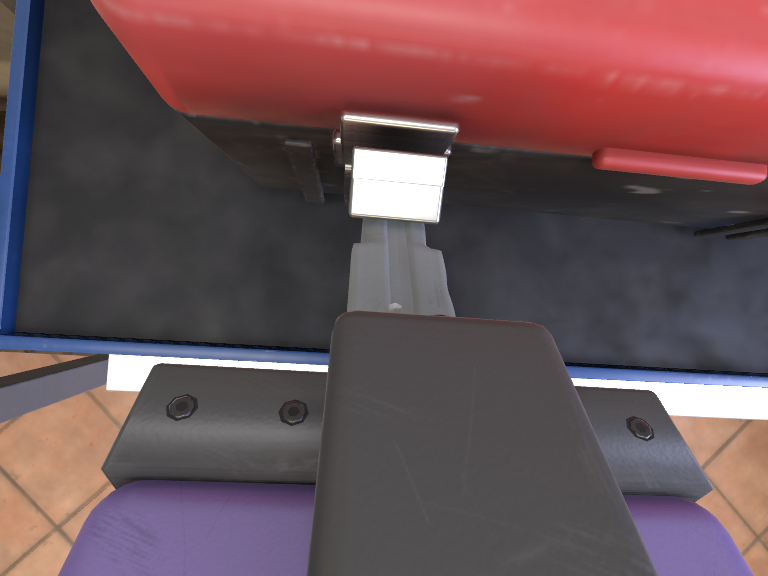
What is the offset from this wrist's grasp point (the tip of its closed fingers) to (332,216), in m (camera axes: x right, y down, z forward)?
(-0.037, -0.027, 0.120)

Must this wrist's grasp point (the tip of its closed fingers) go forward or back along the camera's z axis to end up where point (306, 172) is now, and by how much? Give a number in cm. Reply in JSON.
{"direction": "forward", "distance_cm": 4.6}

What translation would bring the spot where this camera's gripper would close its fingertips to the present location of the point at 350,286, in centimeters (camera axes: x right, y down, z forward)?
(-1.1, 2.1, -4.1)

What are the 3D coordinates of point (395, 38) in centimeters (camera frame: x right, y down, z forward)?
(0.3, -6.4, 10.5)

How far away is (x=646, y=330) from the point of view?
0.973ft

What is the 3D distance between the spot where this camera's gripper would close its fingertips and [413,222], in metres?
0.02

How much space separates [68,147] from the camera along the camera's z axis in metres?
0.26

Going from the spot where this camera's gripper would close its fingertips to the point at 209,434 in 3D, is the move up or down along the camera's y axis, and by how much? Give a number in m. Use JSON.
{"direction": "down", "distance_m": 0.044}

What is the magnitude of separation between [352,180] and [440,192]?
2.8cm

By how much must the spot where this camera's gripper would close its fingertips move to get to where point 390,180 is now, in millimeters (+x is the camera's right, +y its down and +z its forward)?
(0, -12, -28)

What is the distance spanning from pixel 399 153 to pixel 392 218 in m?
0.02

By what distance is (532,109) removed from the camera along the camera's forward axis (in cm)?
13.0

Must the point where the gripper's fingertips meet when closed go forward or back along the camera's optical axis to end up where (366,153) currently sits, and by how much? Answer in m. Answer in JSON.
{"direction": "back", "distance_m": 0.031}

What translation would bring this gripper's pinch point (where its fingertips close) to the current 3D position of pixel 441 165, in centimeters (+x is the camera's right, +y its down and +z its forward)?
(1.6, -1.7, -2.8)

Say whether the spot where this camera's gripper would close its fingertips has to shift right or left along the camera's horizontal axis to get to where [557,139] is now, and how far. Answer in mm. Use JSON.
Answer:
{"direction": "right", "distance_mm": 61}

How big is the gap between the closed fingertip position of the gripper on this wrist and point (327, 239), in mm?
126

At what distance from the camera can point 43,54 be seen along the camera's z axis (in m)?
0.26

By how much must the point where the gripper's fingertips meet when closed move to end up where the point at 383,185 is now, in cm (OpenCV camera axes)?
(-0.2, -1.1, -2.8)

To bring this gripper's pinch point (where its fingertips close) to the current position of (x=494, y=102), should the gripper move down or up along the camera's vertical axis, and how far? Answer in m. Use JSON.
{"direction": "up", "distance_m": 0.036}

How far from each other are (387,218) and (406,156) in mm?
20
